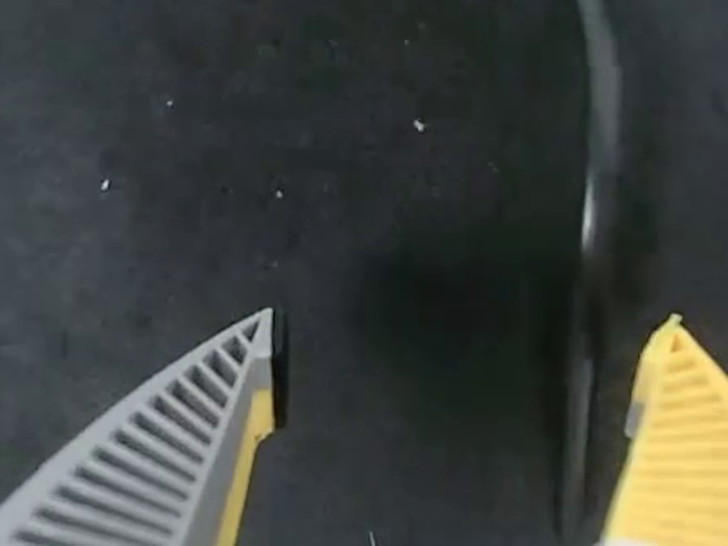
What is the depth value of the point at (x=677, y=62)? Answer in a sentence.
The camera's distance to the point at (x=677, y=62) comes out to 13.3 centimetres.
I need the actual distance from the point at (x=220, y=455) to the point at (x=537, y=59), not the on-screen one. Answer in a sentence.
As the crow flies, the point at (x=220, y=455) to the point at (x=537, y=59) is 8.6 centimetres.
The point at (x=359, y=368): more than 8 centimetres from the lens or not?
yes
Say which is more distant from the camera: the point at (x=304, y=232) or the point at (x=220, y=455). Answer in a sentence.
Of the point at (x=304, y=232) and the point at (x=220, y=455), the more distant from the viewpoint is the point at (x=304, y=232).
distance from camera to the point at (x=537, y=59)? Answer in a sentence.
From the lens, the point at (x=537, y=59) is about 13.3 centimetres away.
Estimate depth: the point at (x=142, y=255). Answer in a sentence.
As far as I can tell, the point at (x=142, y=255) is 14.0 centimetres from the camera.
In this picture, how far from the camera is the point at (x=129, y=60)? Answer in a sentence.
The point at (x=129, y=60) has a depth from the camera of 13.4 centimetres.
